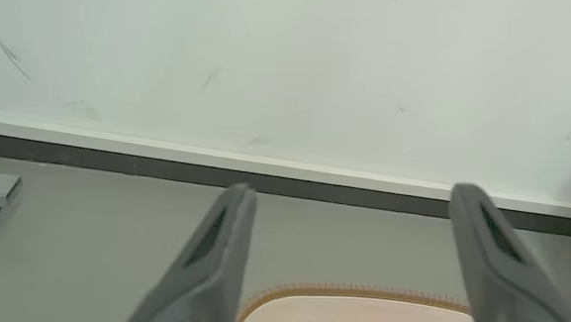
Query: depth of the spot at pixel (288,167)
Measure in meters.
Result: About 0.768 m from the camera.
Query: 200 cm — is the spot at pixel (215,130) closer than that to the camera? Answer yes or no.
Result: yes
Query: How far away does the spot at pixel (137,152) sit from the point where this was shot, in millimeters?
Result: 762 mm from the camera.
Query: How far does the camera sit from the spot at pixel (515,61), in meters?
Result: About 0.645 m.
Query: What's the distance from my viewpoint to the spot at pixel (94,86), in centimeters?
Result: Its depth is about 71.4 cm.
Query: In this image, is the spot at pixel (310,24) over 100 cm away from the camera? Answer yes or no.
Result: no
